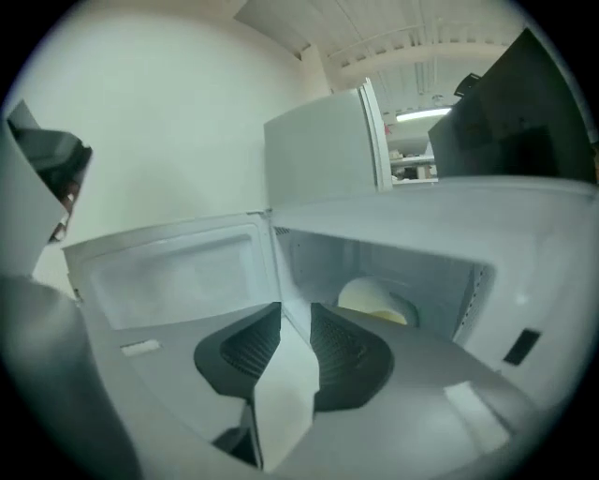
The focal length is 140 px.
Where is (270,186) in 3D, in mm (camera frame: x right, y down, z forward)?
(-147, -259, 702)

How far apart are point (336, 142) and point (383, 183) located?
247 millimetres

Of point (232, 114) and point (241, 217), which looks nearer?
point (241, 217)

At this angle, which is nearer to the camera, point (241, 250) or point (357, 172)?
point (241, 250)

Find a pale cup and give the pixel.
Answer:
(374, 301)

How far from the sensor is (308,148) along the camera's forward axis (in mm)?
558

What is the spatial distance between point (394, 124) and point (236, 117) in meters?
3.369

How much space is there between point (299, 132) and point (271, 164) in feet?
0.672

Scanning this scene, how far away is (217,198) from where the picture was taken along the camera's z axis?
23.74 inches

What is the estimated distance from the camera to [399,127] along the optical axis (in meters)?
2.218

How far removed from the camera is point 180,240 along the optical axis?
0.599ft

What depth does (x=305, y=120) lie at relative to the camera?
53.0 cm

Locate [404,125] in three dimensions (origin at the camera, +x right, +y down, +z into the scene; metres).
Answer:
(2.237, -2.351, 2.110)

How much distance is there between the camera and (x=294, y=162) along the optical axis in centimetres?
60.5

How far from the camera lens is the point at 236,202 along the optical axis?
2.211 ft

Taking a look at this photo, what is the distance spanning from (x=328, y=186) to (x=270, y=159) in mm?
340

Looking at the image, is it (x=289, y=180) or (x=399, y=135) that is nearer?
(x=289, y=180)

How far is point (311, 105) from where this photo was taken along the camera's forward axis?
499 mm
